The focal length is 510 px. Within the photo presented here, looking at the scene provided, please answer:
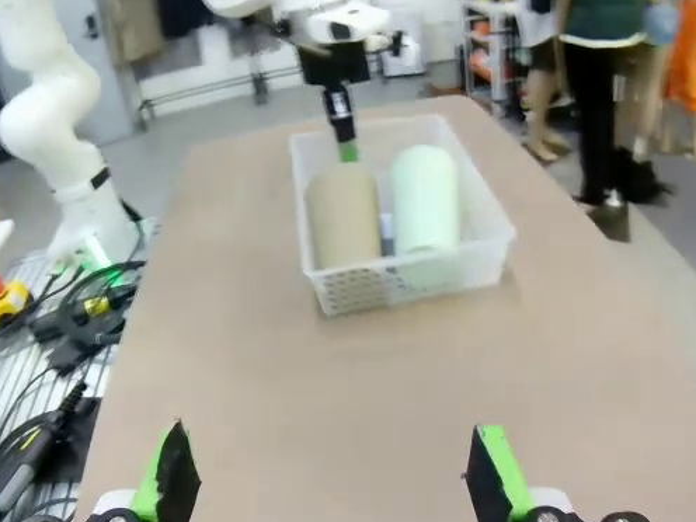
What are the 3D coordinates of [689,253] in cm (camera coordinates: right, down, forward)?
(140.6, -5.0, 176.7)

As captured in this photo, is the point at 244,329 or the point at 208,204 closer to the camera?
the point at 244,329

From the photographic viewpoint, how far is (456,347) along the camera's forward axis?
1.558ft

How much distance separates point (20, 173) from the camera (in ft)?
12.030

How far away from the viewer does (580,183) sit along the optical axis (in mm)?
2305

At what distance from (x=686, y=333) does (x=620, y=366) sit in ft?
4.548

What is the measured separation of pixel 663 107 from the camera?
7.674 ft

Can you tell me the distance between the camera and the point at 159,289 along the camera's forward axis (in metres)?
0.618

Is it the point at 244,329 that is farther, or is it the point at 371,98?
the point at 371,98

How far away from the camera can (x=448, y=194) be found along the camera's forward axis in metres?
0.538

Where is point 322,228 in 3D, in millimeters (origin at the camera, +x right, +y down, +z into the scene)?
(-27, -35, 533)

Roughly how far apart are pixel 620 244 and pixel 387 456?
1845 millimetres

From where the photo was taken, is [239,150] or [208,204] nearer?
[208,204]

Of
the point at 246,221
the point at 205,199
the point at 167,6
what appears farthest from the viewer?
the point at 167,6

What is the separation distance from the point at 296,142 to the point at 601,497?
0.554 metres

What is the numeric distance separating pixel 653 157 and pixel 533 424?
2.594 metres

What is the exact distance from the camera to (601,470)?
1.129 feet

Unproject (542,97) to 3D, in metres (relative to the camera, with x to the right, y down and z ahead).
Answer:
(0.940, -0.795, 2.260)

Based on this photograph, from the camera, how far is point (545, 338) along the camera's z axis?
46.5cm

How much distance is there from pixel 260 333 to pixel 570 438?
324 millimetres

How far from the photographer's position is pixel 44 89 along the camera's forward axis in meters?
0.712

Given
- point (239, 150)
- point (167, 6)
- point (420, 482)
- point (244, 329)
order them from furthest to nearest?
1. point (167, 6)
2. point (239, 150)
3. point (244, 329)
4. point (420, 482)

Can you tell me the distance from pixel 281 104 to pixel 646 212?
103.60 inches
